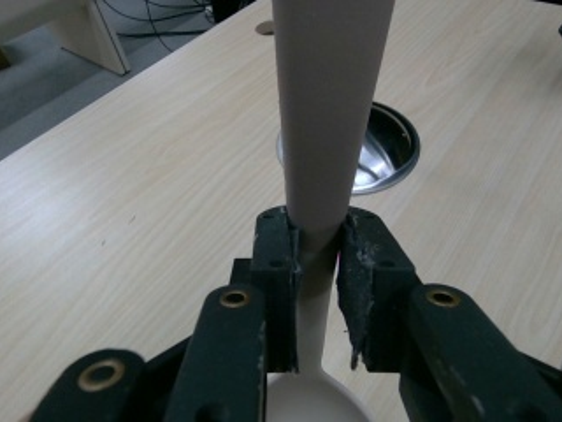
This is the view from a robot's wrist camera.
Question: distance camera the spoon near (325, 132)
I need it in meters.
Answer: It's roughly 0.073 m from the lens.

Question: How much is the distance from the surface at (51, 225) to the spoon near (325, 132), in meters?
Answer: 0.365 m

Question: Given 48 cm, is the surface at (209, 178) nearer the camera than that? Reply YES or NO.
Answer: YES.

